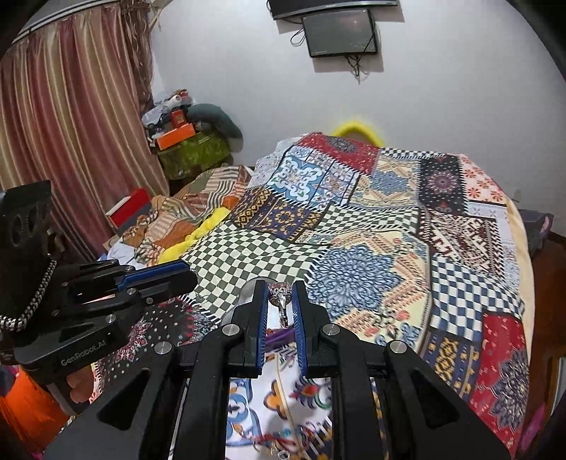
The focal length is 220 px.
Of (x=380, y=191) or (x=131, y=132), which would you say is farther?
(x=131, y=132)

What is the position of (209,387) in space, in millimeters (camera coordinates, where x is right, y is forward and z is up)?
(-19, 50, -45)

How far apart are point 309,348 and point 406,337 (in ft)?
0.590

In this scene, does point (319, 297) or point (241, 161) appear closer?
point (319, 297)

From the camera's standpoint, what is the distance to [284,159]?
58.2 cm

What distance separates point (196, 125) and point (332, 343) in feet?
5.400

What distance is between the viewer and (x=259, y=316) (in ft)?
0.288

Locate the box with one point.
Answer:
(248, 294)

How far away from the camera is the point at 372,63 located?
847mm

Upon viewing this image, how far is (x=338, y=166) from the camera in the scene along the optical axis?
0.575 meters

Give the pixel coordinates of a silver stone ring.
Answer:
(281, 294)

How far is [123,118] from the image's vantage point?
1294mm

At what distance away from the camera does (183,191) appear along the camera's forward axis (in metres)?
1.146

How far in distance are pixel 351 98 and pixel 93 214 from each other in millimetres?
1976

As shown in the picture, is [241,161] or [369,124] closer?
[369,124]

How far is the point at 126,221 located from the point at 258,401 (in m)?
1.202

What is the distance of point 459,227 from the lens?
1.205 feet

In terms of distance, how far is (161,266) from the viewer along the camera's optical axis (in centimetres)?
14.4

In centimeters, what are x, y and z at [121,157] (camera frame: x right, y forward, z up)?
(-126.5, 138.1, 62.6)
